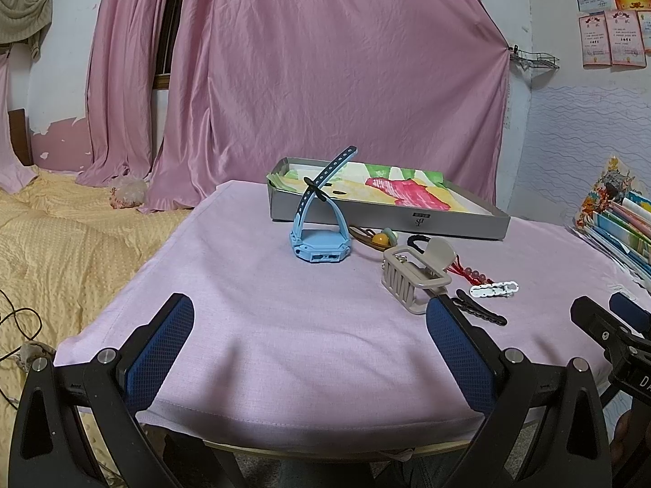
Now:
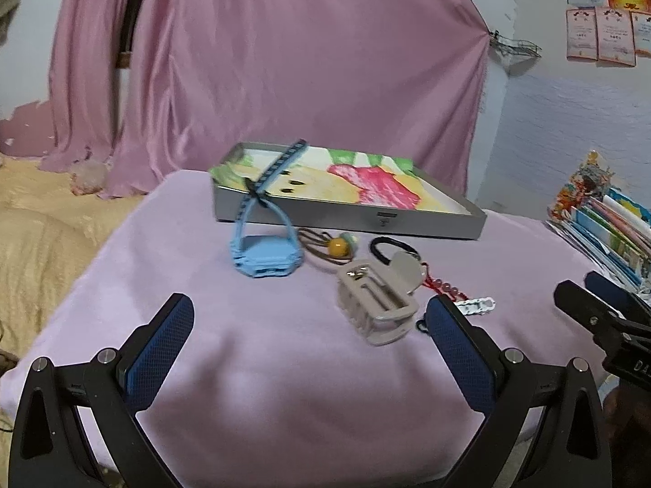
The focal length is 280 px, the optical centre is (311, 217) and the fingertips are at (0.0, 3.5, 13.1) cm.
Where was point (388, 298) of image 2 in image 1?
[426, 276]
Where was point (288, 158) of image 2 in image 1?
[332, 170]
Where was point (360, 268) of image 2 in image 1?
[401, 253]
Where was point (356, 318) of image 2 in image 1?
[399, 293]
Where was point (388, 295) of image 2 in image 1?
[425, 274]
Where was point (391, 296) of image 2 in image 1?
[427, 275]
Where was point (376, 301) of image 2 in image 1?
[416, 276]
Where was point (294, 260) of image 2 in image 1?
[345, 248]
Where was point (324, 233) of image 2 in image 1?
[368, 230]
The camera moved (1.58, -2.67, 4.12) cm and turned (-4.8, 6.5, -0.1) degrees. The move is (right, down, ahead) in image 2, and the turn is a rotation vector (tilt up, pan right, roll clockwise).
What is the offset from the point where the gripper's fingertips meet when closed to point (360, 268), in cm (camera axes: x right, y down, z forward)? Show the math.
Same point in image 1: (401, 253)
Lens distortion: small
Without the rotation = (401, 253) rotated by (4.8, -6.5, 0.1) degrees = (366, 229)
Disparity in y = 229 - 268 = -39 px
Pixels from centre = 229 - 217 = 12 px
Depth = (focal length * move down - pixels from centre * move ahead) / disparity = (280 * (-2.67) - 12 * 4.12) / (-39) = (-747.6 - 49.44) / (-39) = -797.04 / (-39) = 20.4 cm
Right of the camera ~ 3.7 cm
Down from the camera ~ 3.8 cm
From the fingertips = (right, down, depth) - fingertips = (3.7, 3.8, 20.4) - (0.0, 3.5, 13.1) = (3.7, 0.3, 7.3) cm
Between the fingers? no
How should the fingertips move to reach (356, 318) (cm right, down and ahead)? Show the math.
Same point in image 1: (399, 293)
Lens distortion: small
Without the rotation = (399, 293) rotated by (4.8, -6.5, 0.1) degrees = (364, 267)
Disparity in y = 267 - 318 = -51 px
Pixels from centre = 267 - 217 = 50 px
Depth = (focal length * move down - pixels from centre * move ahead) / disparity = (280 * (-2.67) - 50 * 4.12) / (-51) = (-747.6 - 206) / (-51) = -953.6 / (-51) = 18.7 cm
Right of the camera ~ 3.2 cm
Down from the camera ~ 7.2 cm
From the fingertips = (right, down, depth) - fingertips = (3.2, 7.2, 18.7) - (0.0, 3.5, 13.1) = (3.2, 3.7, 5.6) cm
Between the fingers? no
